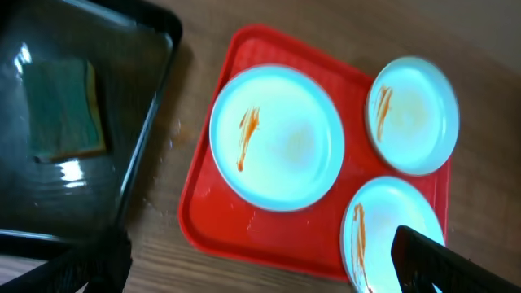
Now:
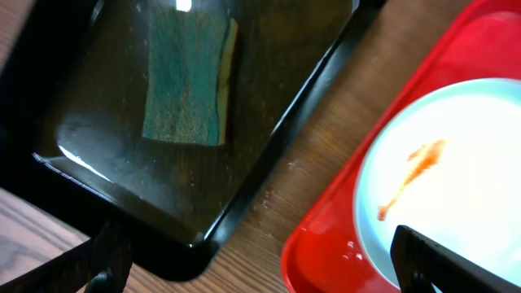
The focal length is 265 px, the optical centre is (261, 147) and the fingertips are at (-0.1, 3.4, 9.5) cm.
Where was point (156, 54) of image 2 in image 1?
[30, 97]
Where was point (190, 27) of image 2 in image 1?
[56, 72]
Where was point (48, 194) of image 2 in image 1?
out of view
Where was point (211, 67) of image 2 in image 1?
[79, 91]
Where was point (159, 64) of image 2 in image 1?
[35, 102]
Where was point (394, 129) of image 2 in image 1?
[222, 108]
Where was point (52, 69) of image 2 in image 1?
out of view
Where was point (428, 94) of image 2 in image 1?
[231, 81]
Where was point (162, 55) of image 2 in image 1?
[35, 96]
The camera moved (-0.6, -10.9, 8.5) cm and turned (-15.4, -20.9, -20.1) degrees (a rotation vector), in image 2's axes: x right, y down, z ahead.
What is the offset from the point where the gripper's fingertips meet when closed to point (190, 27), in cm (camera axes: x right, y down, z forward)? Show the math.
In image 1: (56, 72)
Lens distortion: small
With the camera's turn undone = (56, 72) rotated by (15.4, 20.9, 20.1) degrees = (209, -42)
Disparity in y = -42 - 27 = -69 px
Pixels from centre = -42 - 147 = -189 px
Depth = (focal length * move down - pixels from centre * move ahead) / disparity = (265 * (-10.9) - (-189) * 8.5) / (-69) = (-2888.5 - (-1606.5)) / (-69) = -1282 / (-69) = 18.6 cm
Right of the camera = (x - centre x) * depth / focal length = (190 - 261) * 18.6 / 265 = -5.0 cm
Down from the camera = (y - centre y) * depth / focal length = (27 - 147) * 18.6 / 265 = -8.4 cm
From the fingertips = (right, down, depth) - fingertips = (-5.0, -8.4, 18.6) - (-0.1, 3.4, 9.5) = (-4.9, -11.8, 9.1) cm
Would closing now pinch that exact spot? no
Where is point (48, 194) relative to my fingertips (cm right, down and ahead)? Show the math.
In image 1: out of view, so can't triangulate
Estimated depth ~ 20.2 cm
Right of the camera ~ -16.4 cm
Down from the camera ~ 3.6 cm
From the fingertips = (right, down, depth) - fingertips = (-16.4, 3.6, 20.2) - (-0.1, 3.4, 9.5) = (-16.3, 0.2, 10.7) cm
Would closing now pinch that exact spot? no
